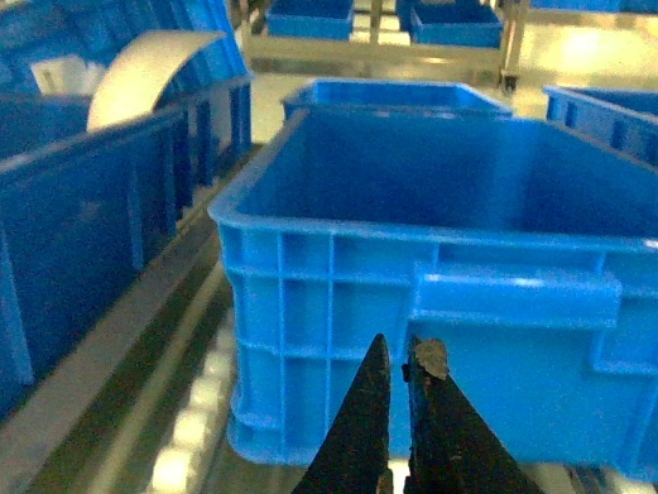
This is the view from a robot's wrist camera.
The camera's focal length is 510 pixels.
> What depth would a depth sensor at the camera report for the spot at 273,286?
0.268 meters.
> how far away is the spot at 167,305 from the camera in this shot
0.473 meters.
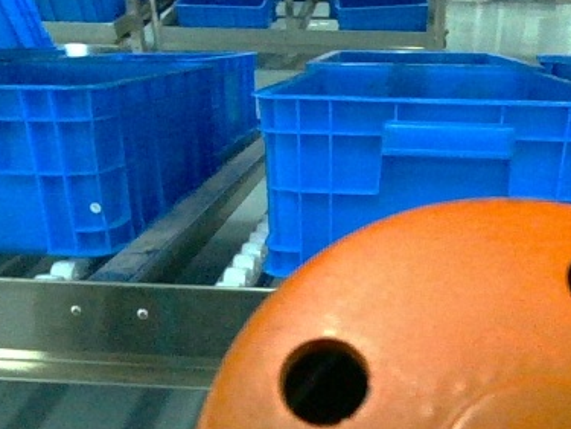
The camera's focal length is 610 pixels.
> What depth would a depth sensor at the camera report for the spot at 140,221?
0.667 meters.
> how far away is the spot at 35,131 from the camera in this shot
0.579 meters.
